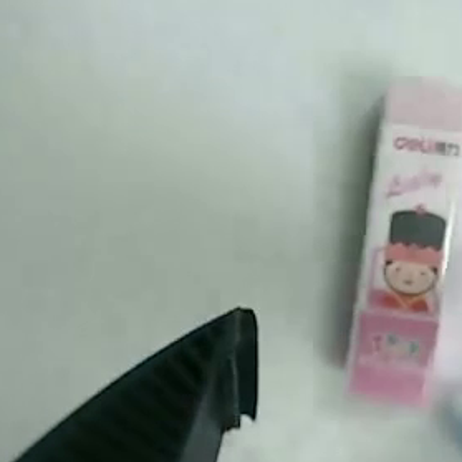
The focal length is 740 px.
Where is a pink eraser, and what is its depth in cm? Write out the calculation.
Location: (424, 128)
Endpoints: (385, 399), (431, 81)
Size in the image = √((431 - 385)² + (399 - 81)²) = 321 px
True size ≈ 7.1 cm
Distance from the camera = focal length × true size / size in the image = 740 × 7.1 / 321 = 16.4 cm
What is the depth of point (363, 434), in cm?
17.6
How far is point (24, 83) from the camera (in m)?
0.176
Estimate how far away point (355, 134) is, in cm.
16.8
